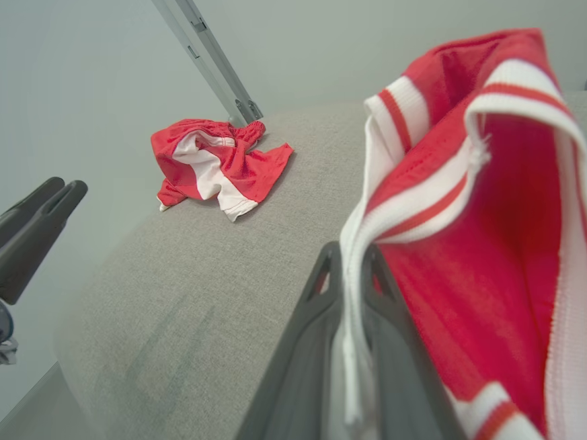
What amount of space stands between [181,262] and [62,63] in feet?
2.157

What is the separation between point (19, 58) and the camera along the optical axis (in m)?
0.719

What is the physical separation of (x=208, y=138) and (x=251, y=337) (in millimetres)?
289

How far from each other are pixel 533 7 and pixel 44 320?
1.137 m

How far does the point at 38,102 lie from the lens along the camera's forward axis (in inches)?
29.64

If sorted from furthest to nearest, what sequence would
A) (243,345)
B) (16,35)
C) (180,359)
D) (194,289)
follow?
(16,35) → (194,289) → (180,359) → (243,345)

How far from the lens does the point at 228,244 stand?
0.366 meters

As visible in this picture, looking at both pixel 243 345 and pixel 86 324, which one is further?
pixel 86 324

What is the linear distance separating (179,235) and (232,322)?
18.6 centimetres

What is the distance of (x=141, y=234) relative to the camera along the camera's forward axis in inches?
19.63

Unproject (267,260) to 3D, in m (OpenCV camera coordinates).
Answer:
(-0.023, 0.038, 0.316)

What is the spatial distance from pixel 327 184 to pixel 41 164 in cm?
71.3

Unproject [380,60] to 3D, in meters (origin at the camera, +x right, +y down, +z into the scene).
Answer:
(0.195, -0.356, 0.723)

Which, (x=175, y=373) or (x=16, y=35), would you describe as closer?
(x=175, y=373)

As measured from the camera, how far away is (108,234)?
884 millimetres

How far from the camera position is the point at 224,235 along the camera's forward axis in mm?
382

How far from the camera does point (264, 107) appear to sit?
1135 mm

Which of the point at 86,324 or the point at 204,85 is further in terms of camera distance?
the point at 204,85

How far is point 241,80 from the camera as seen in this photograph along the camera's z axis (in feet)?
3.622

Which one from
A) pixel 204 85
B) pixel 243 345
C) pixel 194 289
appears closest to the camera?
pixel 243 345

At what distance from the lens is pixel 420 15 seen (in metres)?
0.598

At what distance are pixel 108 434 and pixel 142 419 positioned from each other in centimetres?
4.0

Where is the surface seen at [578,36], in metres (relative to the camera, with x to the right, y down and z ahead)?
(0.443, -0.289, 0.456)
